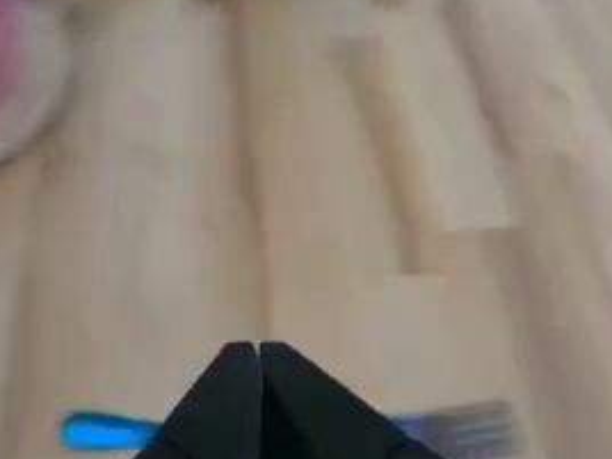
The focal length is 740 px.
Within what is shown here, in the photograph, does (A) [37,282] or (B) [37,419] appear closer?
(B) [37,419]

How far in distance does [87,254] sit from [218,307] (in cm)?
8.7

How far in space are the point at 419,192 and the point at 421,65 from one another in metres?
0.12

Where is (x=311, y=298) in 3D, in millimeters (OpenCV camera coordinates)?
(2, 36, 394)

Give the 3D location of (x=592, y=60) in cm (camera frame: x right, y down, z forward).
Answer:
(18.1, -10.8, 51.0)

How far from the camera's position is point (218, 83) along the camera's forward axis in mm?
511

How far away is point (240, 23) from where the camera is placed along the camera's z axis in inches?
21.77

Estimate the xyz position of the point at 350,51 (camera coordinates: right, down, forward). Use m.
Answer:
(0.029, -0.123, 0.526)

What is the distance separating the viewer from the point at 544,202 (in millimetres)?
433

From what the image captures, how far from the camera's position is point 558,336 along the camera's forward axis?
14.89 inches

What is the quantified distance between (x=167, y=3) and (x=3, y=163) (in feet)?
0.64

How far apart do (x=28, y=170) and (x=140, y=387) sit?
0.18 m

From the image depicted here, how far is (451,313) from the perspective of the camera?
0.39 meters

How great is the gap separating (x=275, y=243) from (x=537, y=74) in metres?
0.21

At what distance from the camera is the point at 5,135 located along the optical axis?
18.65 inches

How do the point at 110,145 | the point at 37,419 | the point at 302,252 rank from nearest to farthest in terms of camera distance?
the point at 37,419, the point at 302,252, the point at 110,145

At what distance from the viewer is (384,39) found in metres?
0.53

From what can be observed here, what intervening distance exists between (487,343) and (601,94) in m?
0.20

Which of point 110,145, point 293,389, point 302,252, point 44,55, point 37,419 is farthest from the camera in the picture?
point 44,55

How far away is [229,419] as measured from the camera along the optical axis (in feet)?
0.26

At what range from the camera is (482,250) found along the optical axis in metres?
0.41

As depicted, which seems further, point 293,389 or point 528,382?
point 528,382

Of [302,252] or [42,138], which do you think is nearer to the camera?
[302,252]
